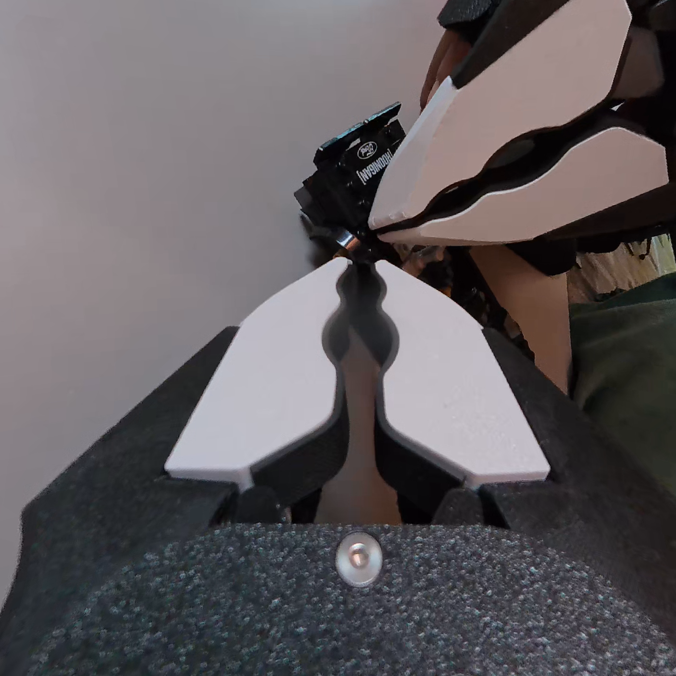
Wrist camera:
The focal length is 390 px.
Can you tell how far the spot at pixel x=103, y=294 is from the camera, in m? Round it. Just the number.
0.11

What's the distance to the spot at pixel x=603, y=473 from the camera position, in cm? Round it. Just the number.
6

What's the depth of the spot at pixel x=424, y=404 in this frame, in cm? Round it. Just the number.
8

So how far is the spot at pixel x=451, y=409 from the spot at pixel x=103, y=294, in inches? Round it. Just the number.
4

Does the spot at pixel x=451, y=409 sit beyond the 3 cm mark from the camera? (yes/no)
Yes.

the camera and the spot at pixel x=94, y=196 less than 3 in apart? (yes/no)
No.

